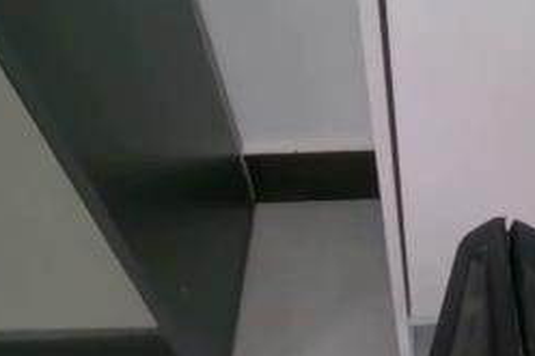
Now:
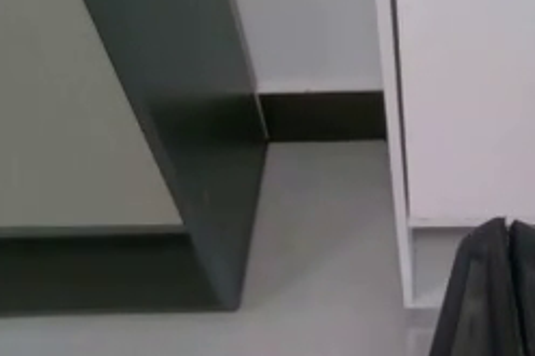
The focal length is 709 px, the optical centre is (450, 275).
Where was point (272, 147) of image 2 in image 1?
[260, 209]
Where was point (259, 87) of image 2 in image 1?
[244, 147]
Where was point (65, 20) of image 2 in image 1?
[9, 128]
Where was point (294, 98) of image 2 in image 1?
[281, 158]
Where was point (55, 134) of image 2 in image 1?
[6, 242]
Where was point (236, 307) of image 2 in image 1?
out of view
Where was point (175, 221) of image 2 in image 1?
[149, 322]
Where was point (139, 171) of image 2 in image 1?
[105, 276]
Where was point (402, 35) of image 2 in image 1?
[401, 136]
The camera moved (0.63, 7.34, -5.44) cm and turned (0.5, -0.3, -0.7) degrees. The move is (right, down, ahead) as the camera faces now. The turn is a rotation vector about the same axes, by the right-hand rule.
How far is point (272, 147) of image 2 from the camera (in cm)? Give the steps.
Same point in image 1: (260, 209)
Lens distortion: small
Without the rotation = (260, 209) rotated by (-0.5, 0.3, 0.7) degrees = (265, 213)
Disparity in y = 213 - 147 = 66 px
Pixels from centre = 213 - 275 = -62 px
Depth = (focal length * move down - pixels from centre * move ahead) / disparity = (709 * 7.34 - (-62) * (-5.44)) / 66 = (5204.06 - 337.28) / 66 = 4866.78 / 66 = 73.7 cm
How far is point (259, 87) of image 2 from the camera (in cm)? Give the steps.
Same point in image 1: (244, 147)
Lens distortion: small
Without the rotation = (244, 147) rotated by (-0.5, 0.3, 0.7) degrees = (250, 151)
Disparity in y = 151 - 87 = 64 px
Pixels from centre = 151 - 275 = -124 px
Depth = (focal length * move down - pixels from centre * move ahead) / disparity = (709 * 7.34 - (-124) * (-5.44)) / 64 = (5204.06 - 674.56) / 64 = 4529.5 / 64 = 70.8 cm
